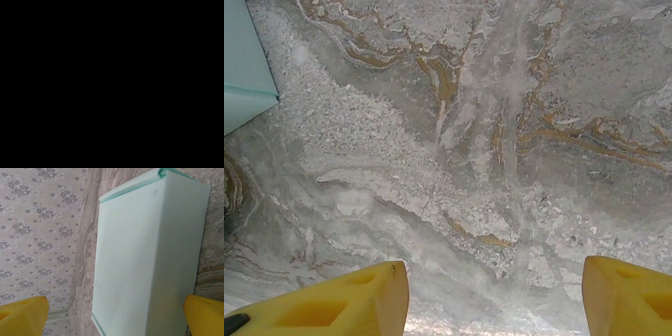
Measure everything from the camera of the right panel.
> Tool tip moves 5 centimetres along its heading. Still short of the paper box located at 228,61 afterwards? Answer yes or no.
yes
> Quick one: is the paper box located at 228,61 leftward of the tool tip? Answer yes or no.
yes
